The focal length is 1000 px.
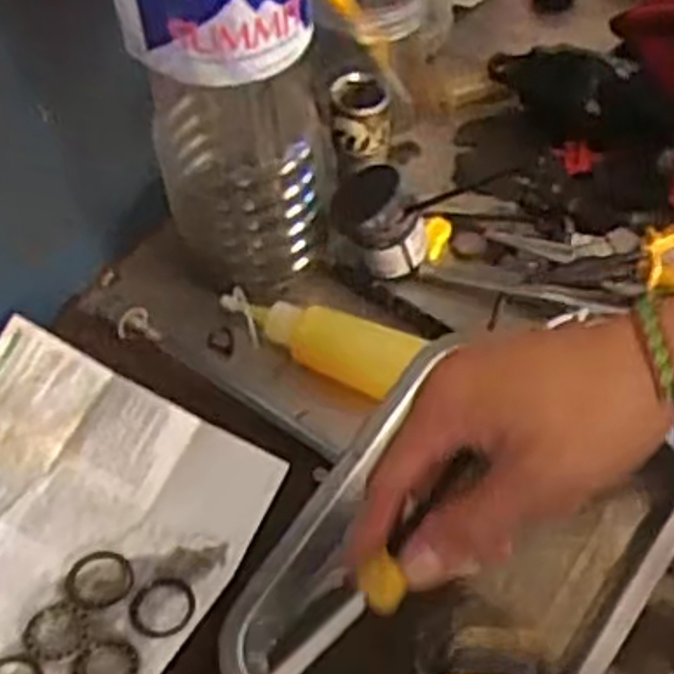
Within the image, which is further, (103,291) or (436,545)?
(103,291)

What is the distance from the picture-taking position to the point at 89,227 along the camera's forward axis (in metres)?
0.68

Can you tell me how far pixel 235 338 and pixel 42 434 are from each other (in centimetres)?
14.3

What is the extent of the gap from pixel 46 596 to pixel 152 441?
0.11m

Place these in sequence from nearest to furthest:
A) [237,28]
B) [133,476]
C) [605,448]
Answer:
[605,448] < [237,28] < [133,476]

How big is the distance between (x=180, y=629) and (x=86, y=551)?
0.256ft

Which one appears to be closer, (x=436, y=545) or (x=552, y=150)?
(x=436, y=545)

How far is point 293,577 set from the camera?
1.821 ft

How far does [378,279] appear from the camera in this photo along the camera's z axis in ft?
2.37

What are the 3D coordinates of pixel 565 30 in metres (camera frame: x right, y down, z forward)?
(0.205, -0.270, 0.914)

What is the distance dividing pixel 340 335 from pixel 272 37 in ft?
0.65

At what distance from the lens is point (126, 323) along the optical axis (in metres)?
0.69

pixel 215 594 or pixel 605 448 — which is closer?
pixel 605 448

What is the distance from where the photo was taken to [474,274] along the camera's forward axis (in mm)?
713

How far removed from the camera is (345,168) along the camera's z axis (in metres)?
0.77

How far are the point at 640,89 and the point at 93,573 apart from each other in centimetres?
52.8

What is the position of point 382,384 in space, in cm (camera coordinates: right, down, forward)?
(3.1, 3.2, 66.9)

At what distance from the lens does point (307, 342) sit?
0.68 metres

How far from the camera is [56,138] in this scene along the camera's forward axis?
2.071 ft

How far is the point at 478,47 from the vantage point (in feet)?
2.99

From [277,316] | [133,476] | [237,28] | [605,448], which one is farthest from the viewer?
[277,316]

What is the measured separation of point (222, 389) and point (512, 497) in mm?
336

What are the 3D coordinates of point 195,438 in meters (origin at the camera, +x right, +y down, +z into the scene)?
(-0.085, 0.063, 0.625)
